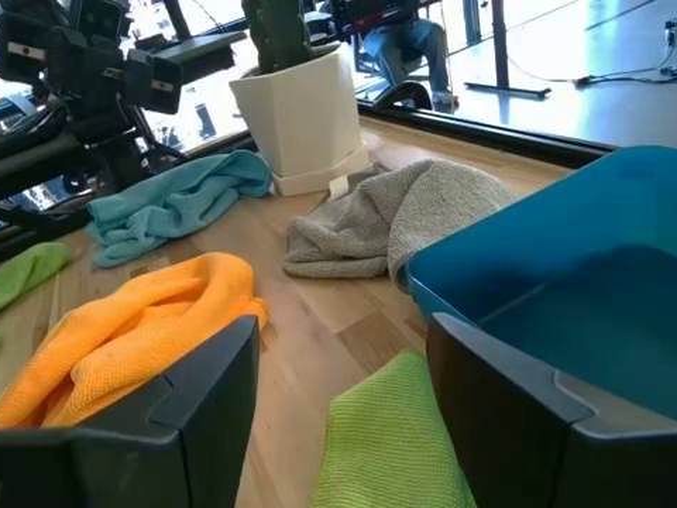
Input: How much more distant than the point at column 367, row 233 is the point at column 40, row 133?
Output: 25.2 inches.
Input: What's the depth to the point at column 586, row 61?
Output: It's 136.3 inches away.
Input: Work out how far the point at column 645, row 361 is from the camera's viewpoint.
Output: It's 10.2 inches away.
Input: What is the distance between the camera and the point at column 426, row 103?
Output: Close to 27.7 inches.
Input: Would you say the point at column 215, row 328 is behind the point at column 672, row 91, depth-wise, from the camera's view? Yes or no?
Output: no
